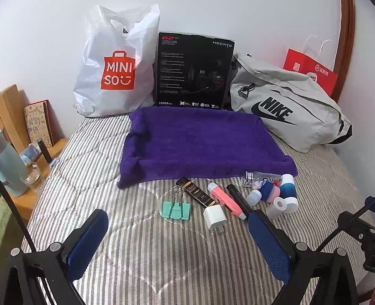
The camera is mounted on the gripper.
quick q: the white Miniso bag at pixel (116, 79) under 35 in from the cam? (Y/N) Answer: Y
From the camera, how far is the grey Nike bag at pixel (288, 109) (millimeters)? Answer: 396 mm
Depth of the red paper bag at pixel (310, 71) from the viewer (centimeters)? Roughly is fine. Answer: 41 cm
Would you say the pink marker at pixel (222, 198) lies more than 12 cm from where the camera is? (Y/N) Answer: Y
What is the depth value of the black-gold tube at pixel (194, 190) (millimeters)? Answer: 279 mm
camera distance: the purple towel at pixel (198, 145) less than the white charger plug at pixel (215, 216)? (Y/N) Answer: N
